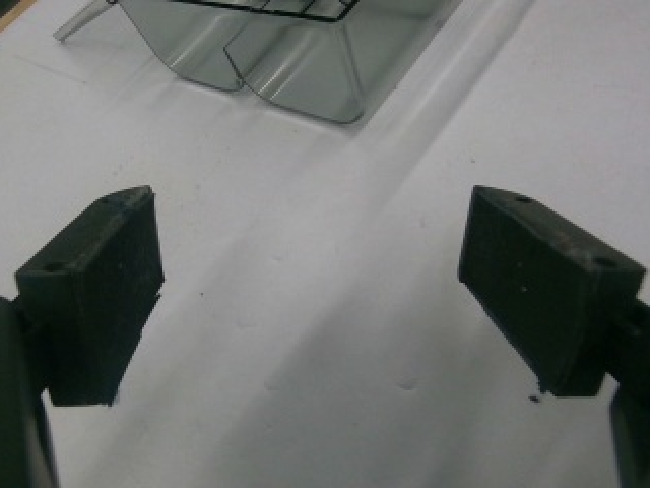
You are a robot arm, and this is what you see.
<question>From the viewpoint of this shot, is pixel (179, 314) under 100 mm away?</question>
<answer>no</answer>
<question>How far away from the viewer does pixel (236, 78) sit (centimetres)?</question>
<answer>It's 18.2 cm away.</answer>
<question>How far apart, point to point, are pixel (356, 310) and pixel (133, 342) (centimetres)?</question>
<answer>Roughly 6.2 cm.</answer>
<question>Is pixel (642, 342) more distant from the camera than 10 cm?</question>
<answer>no</answer>
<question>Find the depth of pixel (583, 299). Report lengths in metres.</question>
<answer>Estimated at 0.074 m.</answer>
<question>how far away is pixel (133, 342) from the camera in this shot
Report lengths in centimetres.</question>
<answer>8.8 cm.</answer>
